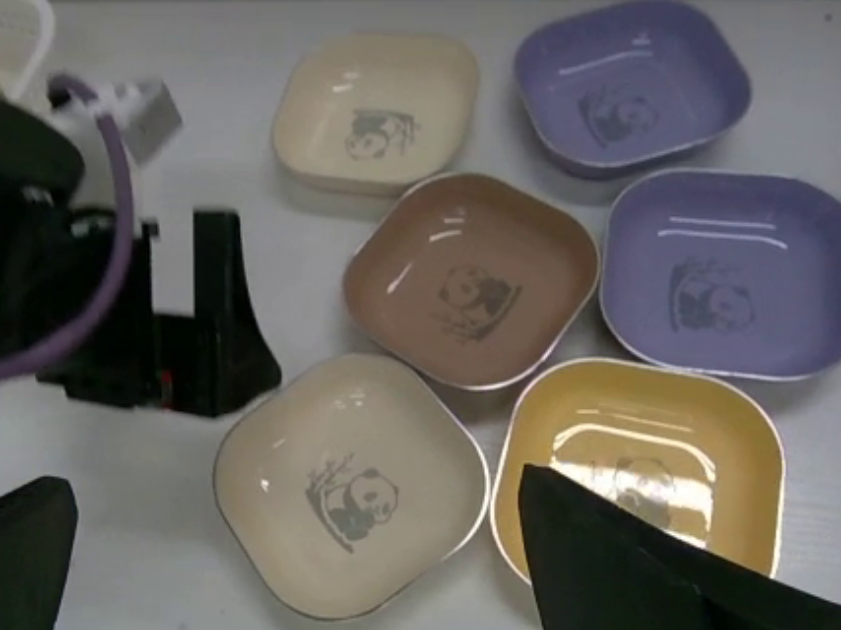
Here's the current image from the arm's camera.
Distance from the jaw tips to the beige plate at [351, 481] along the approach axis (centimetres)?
18.5
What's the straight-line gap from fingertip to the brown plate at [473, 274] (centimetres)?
40.3
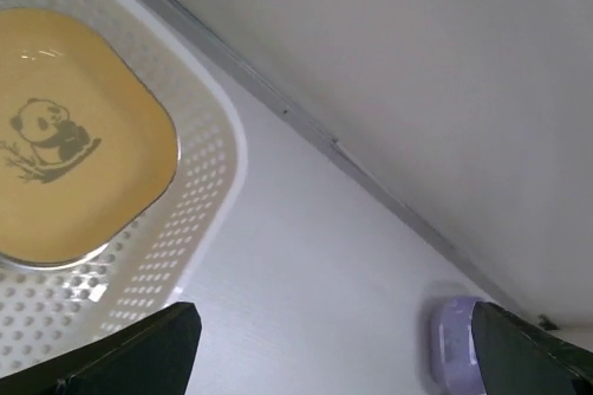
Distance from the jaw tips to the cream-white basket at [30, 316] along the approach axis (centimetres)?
9.9
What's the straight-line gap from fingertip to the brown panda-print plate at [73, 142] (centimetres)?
29.0
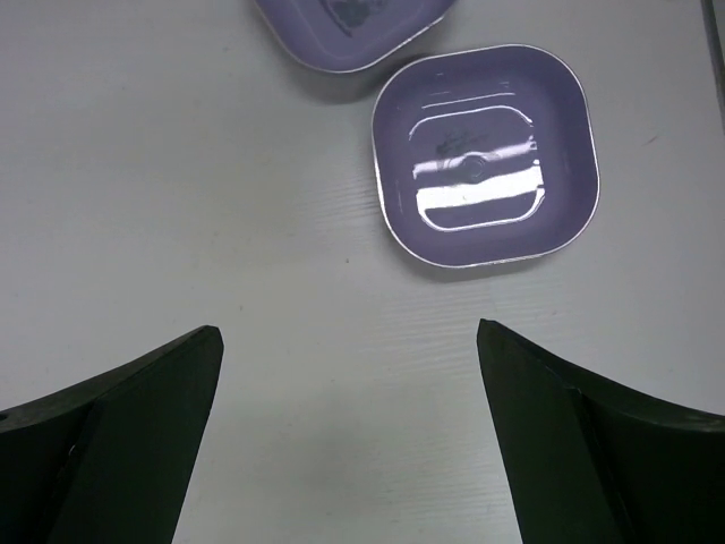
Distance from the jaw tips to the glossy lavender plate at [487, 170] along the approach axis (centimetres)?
18.5
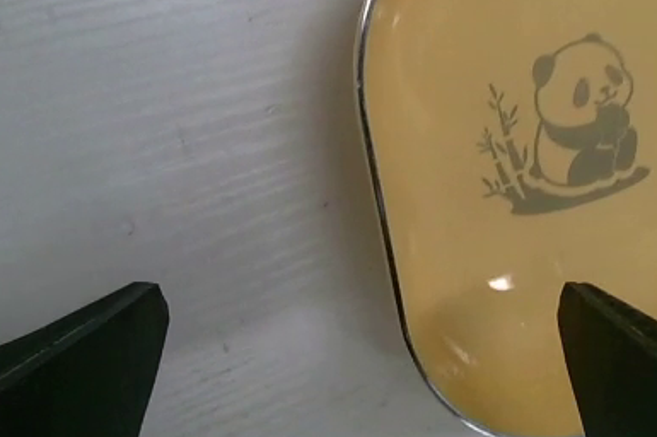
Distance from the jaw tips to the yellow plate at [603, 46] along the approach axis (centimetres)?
7.5
